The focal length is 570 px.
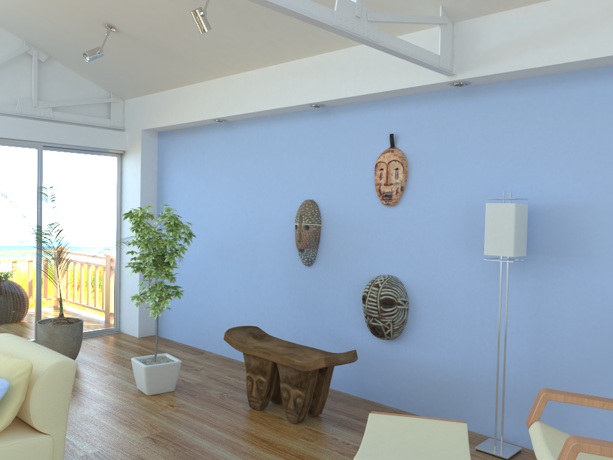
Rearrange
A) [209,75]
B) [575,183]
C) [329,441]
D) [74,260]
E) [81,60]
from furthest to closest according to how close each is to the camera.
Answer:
[74,260]
[81,60]
[209,75]
[329,441]
[575,183]

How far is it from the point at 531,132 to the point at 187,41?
109 inches

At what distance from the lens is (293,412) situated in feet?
12.0

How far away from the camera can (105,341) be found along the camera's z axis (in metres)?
5.80

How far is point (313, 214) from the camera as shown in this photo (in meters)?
4.46

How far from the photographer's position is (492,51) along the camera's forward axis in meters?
3.30

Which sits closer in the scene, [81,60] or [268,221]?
[268,221]

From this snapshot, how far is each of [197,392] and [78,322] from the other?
1457 mm

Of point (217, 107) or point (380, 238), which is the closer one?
point (380, 238)

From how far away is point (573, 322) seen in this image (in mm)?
3189

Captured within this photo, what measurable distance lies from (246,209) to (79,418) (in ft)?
7.28

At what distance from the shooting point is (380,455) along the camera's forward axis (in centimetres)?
227

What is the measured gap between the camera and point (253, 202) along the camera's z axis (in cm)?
502

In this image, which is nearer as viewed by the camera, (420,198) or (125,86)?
(420,198)

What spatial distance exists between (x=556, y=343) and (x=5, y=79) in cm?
518

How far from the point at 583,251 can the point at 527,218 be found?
0.35 m

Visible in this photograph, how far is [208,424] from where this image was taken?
361 centimetres

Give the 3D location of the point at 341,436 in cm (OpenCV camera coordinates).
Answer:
(22, 127, 347)

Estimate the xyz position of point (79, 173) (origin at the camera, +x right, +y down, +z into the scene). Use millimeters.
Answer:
(-2376, -590, 5891)

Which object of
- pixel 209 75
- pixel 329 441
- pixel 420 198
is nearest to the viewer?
pixel 329 441

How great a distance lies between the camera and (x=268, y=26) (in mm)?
4042

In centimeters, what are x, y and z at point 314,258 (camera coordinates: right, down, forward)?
(6, 23, 451)

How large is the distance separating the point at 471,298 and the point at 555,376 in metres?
0.66
